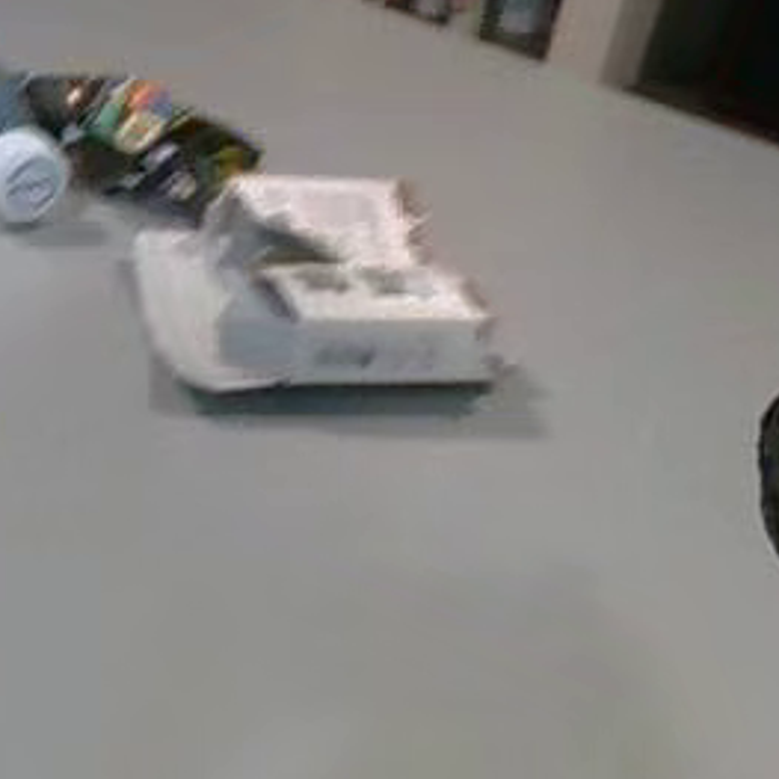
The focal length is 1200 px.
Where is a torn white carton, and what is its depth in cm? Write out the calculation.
Pixel: (306, 285)
Edges: (138, 288), (460, 276)
Size in pixels = sqrt((460 - 138)^2 + (288 - 276)^2) = 322 px
Actual size: about 10.1 cm
Depth = focal length * actual size / size in pixels = 1200 * 10.1 / 322 = 37.6 cm
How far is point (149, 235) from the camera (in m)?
0.402
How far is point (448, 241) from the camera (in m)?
0.473
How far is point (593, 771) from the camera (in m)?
0.243
